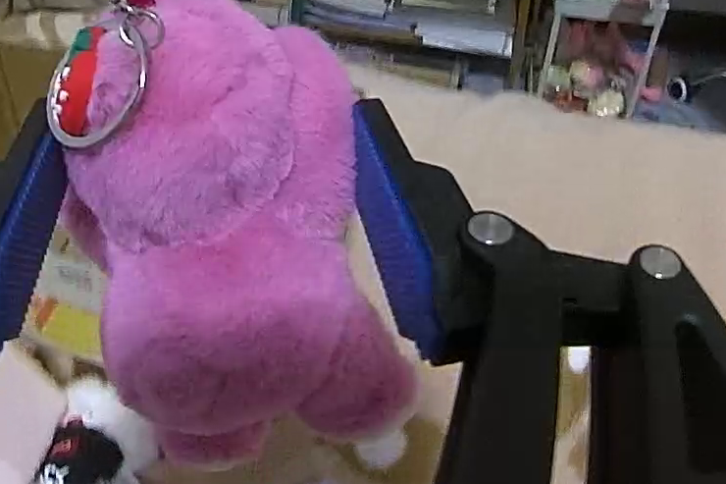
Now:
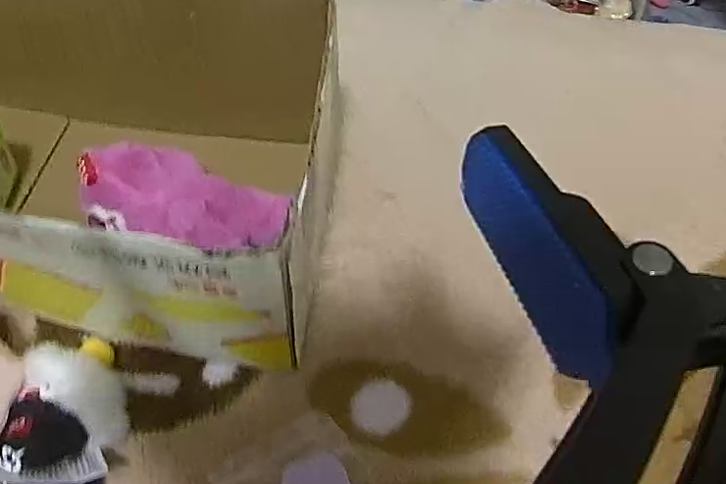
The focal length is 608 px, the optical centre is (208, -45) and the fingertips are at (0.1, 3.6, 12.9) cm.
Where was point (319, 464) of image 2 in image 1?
out of view
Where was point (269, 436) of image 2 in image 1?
[285, 464]
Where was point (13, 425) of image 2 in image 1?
[58, 446]
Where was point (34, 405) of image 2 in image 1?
[78, 430]
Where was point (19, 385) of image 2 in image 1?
[62, 412]
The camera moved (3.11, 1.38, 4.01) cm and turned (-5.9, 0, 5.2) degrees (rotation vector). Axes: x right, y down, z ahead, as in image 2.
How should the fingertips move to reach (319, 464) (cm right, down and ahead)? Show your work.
Same point in image 1: out of view, so can't triangulate
Depth by eye ≈ 17.6 cm
Right of the camera ≈ 4.4 cm
Down from the camera ≈ 20.4 cm
Offset = (right, down, depth) - fingertips = (4.4, 20.4, 17.6) - (0.1, 3.6, 12.9) = (4.3, 16.8, 4.7) cm
Would the fingertips close on that exact spot? no
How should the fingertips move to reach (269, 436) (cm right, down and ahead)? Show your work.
Same point in image 1: (285, 464)
Lens distortion: too large to triangulate
Depth by eye ≈ 19.7 cm
Right of the camera ≈ 2.6 cm
Down from the camera ≈ 20.4 cm
Offset = (right, down, depth) - fingertips = (2.6, 20.4, 19.7) - (0.1, 3.6, 12.9) = (2.5, 16.8, 6.8) cm
Would the fingertips close on that exact spot? no
